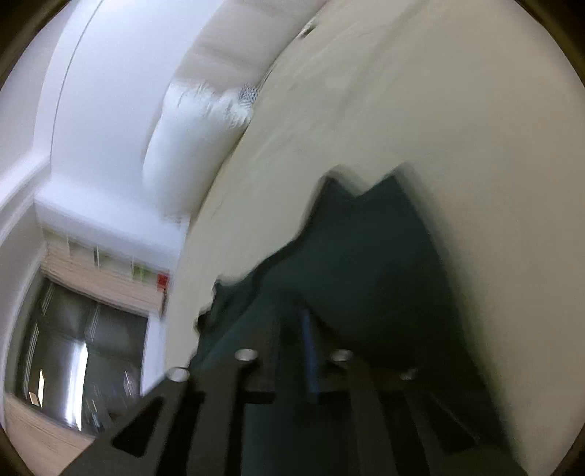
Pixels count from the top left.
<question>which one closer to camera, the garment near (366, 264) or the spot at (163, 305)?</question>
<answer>the garment near (366, 264)</answer>
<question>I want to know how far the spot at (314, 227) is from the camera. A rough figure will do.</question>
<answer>16 centimeters</answer>
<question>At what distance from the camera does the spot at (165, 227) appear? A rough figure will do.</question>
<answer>181 centimeters</answer>
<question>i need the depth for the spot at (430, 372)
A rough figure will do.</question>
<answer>7 centimeters</answer>
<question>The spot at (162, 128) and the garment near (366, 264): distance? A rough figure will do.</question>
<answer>104 centimeters</answer>
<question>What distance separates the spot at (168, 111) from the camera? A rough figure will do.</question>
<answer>72 centimeters</answer>
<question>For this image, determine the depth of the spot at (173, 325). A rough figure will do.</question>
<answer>66 centimeters</answer>
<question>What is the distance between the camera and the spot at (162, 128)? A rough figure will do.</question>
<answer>75 centimeters</answer>
